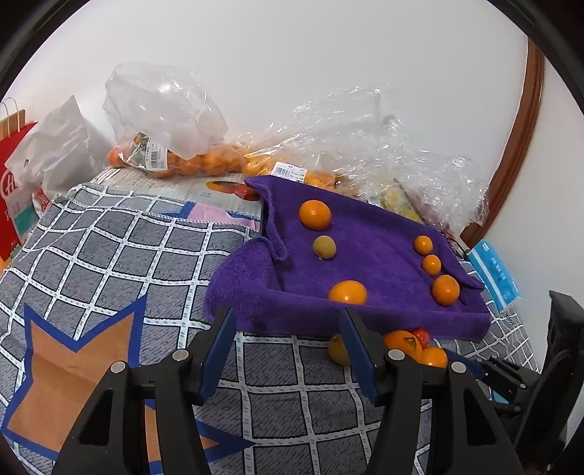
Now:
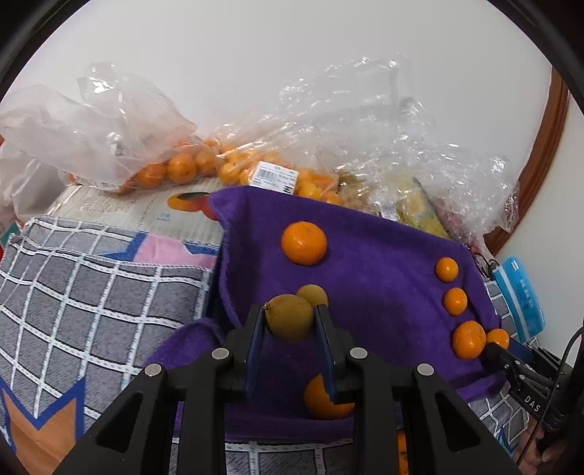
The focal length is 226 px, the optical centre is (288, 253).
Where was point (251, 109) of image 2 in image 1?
[268, 122]
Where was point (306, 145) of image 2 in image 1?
[312, 151]
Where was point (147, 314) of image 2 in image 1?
[206, 249]
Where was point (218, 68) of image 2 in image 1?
[244, 86]
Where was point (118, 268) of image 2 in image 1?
[174, 222]
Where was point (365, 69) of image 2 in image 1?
[357, 95]
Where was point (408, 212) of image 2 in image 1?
[389, 201]
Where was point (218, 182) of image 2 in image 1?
[241, 176]
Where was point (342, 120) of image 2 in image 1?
[338, 133]
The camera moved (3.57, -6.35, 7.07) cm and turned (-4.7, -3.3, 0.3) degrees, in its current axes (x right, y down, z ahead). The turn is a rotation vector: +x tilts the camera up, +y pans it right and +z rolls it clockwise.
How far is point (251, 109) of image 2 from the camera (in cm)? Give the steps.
In image 1: (268, 122)
Lens distortion: too large to triangulate
Depth ≈ 27.0 cm
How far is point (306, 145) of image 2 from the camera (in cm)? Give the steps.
In image 1: (312, 151)
Lens distortion: too large to triangulate
Depth ≈ 26.0 cm
